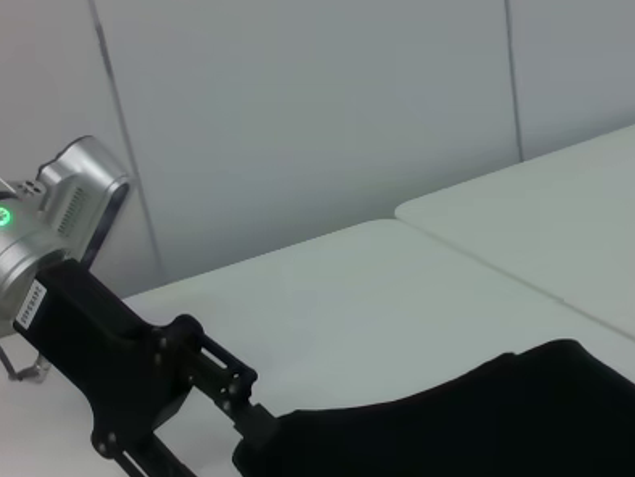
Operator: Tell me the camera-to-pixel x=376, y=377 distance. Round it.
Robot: 66 cm
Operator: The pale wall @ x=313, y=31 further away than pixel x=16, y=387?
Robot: yes
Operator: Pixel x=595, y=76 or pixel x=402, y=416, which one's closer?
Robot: pixel x=402, y=416
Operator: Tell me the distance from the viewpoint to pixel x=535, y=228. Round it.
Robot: 85 cm
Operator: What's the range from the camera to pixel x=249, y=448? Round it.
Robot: 59 cm
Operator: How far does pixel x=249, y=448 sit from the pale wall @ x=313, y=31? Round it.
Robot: 46 cm
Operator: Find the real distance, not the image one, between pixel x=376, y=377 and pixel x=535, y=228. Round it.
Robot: 27 cm
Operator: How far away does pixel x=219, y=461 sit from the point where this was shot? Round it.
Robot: 60 cm
